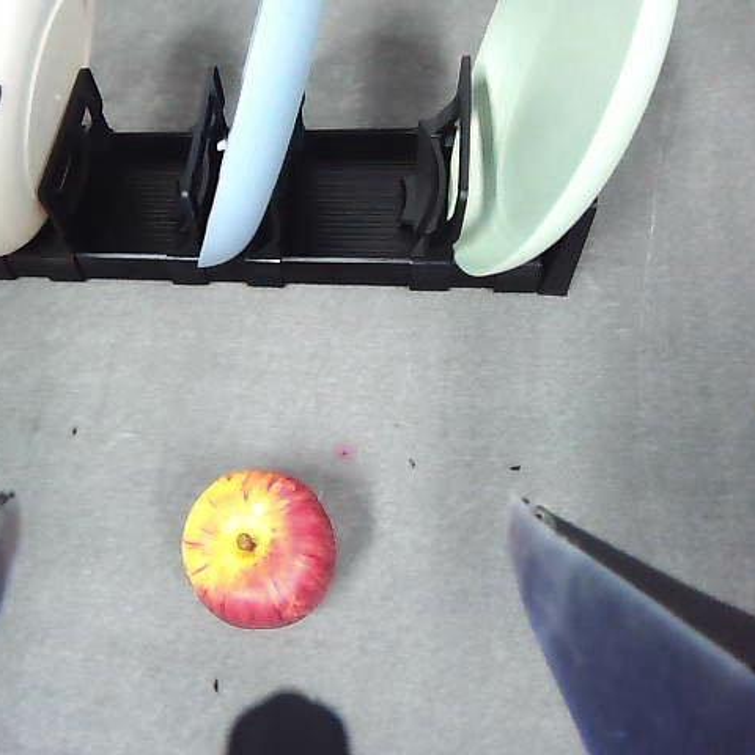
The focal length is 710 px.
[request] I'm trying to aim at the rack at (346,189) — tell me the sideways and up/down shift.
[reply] 4.5 cm right and 1.8 cm up
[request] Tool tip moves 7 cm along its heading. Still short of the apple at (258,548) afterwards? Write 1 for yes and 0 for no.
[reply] 1
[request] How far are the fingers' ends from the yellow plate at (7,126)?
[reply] 28.0 cm
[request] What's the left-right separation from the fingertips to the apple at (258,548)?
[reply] 0.9 cm left
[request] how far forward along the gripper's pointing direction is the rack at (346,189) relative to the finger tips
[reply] 36.2 cm
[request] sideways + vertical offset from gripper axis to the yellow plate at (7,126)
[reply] 12.8 cm left and 6.0 cm up
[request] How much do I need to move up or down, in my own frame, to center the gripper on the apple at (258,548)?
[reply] 11.2 cm down
